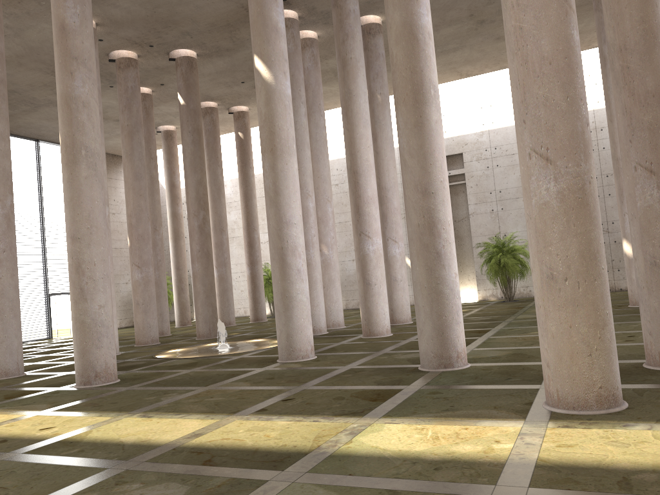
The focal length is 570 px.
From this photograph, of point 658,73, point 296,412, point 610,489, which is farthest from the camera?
point 658,73

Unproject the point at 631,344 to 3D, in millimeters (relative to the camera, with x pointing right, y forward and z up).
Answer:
(5493, 10398, -1765)

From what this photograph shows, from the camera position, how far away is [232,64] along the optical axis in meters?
22.6

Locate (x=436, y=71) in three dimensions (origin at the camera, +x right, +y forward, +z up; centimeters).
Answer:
(185, 996, 306)

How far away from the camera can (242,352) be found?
14788 millimetres

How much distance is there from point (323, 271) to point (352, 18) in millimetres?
8214

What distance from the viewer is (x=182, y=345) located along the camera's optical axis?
1879 centimetres

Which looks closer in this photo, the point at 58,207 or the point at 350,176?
the point at 350,176

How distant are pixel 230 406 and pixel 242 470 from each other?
302 centimetres

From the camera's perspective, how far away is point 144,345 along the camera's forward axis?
19858 millimetres

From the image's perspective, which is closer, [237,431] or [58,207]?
[237,431]

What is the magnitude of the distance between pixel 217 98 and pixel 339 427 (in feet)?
73.6

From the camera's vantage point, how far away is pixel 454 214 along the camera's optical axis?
28.7 m

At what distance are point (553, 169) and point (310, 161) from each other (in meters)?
12.9

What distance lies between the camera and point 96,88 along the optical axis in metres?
12.1

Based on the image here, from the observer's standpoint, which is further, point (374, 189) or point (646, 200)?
point (374, 189)

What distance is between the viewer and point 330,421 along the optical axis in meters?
6.74

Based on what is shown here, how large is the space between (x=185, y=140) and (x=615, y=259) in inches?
748

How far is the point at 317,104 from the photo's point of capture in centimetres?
2013

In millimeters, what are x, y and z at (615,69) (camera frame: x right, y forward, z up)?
(4181, 8379, 2603)

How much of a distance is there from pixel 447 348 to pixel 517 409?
2.98 metres

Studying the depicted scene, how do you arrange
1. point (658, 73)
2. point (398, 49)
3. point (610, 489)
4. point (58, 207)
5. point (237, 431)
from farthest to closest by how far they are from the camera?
1. point (58, 207)
2. point (398, 49)
3. point (658, 73)
4. point (237, 431)
5. point (610, 489)

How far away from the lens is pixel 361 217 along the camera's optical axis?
1581 cm
